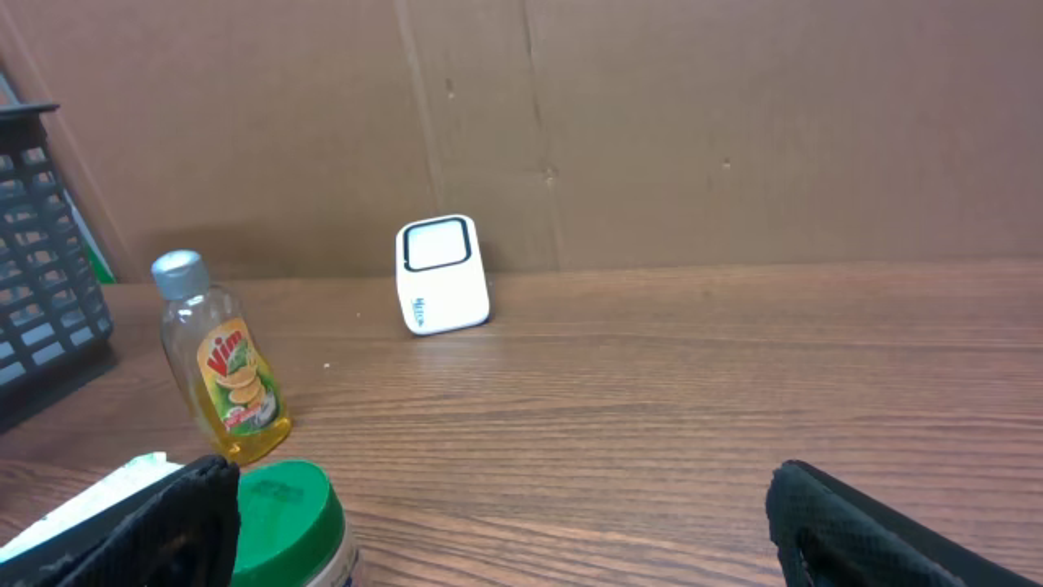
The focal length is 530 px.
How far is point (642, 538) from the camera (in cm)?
29.5
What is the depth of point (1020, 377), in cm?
36.2
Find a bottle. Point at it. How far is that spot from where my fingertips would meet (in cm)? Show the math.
Where the fingertips would meet: pixel (515, 485), depth: about 9.5 cm
Bottle: pixel (222, 372), depth: about 38.0 cm
Forward = object depth - fingertip depth = 38.0 - 9.5 = 28.5 cm
Right of the fingertips: about -21.3 cm
Down from the fingertips: about 2.4 cm
Total distance = sqrt(forward^2 + right^2 + down^2) = sqrt(28.5^2 + (-21.3)^2 + 2.4^2) = 35.7 cm
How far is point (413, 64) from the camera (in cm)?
59.9
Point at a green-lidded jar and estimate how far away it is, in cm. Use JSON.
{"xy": [299, 551], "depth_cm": 22.6}
